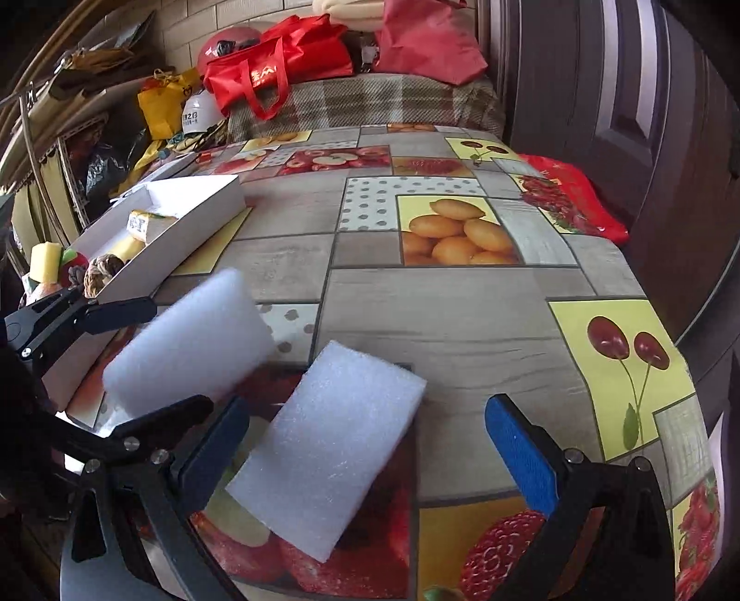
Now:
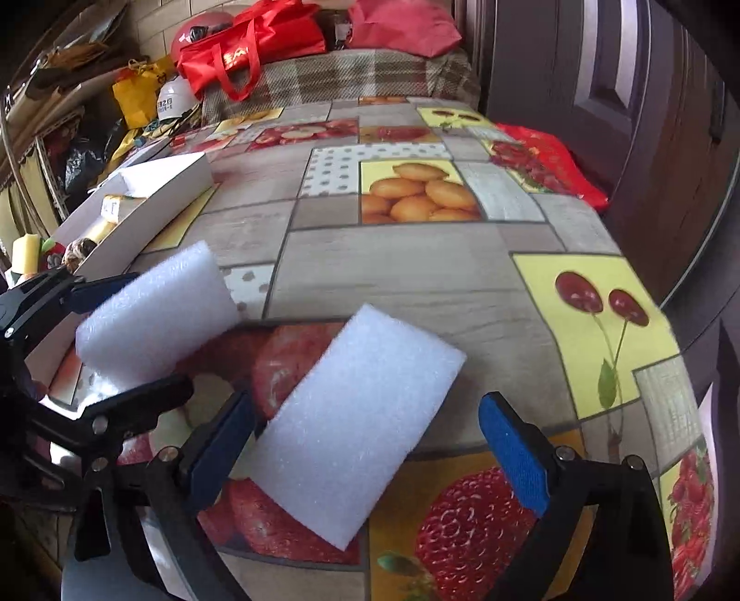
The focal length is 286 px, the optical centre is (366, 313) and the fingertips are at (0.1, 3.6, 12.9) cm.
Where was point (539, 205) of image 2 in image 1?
[570, 247]
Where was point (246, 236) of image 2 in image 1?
[285, 269]
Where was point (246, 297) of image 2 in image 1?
[290, 338]
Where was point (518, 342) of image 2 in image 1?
[554, 391]
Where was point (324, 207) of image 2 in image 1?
[365, 244]
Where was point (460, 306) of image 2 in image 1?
[502, 355]
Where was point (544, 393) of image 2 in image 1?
[576, 438]
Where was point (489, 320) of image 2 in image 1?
[528, 369]
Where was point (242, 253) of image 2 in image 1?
[281, 288]
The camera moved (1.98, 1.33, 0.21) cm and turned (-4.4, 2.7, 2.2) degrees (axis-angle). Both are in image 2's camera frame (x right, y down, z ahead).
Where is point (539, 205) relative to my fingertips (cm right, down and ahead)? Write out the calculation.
Match in image 1: (570, 247)
Lens distortion: too large to triangulate
Depth by eye: about 21.1 cm
Right of the camera: about 15.7 cm
Down from the camera: about -9.8 cm
From the fingertips = (right, down, depth) - fingertips = (15.7, -9.8, 21.1) - (0.1, 3.6, 12.9) = (15.6, -13.4, 8.2) cm
Between the fingers? no
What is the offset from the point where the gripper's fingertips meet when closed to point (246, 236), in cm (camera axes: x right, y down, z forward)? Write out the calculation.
Match in image 1: (285, 269)
Lens distortion: too large to triangulate
Depth by eye: about 20.4 cm
Right of the camera: about -9.4 cm
Down from the camera: about -6.1 cm
From the fingertips = (right, down, depth) - fingertips = (-9.4, -6.1, 20.4) - (0.1, 3.6, 12.9) = (-9.5, -9.7, 7.5) cm
Between the fingers? no
